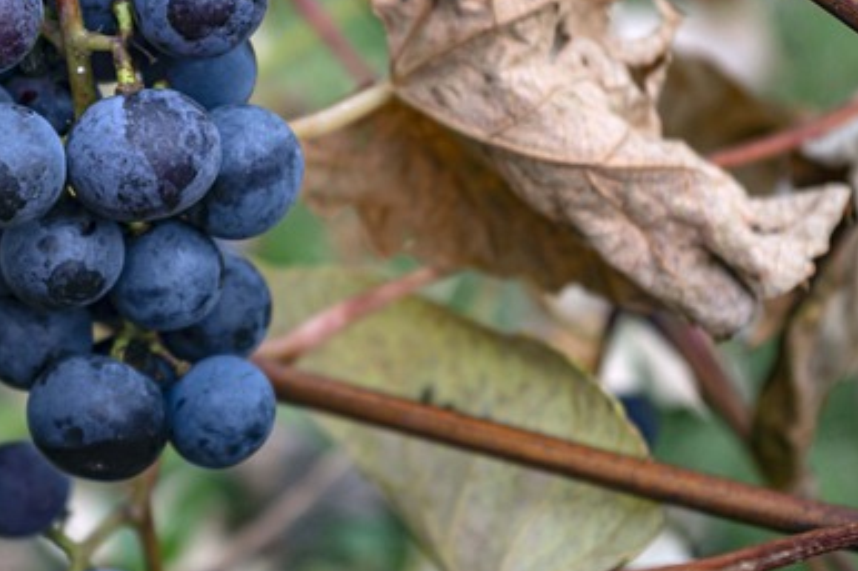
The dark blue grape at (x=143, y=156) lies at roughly 26.9 cm from the camera.
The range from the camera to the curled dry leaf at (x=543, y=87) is 32.2 cm.
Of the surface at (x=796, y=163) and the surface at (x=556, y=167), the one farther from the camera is the surface at (x=796, y=163).
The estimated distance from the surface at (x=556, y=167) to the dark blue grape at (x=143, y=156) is 7.4 cm.
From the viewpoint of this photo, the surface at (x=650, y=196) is 32.2 cm away.
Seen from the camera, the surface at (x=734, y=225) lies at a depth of 32.0 cm.
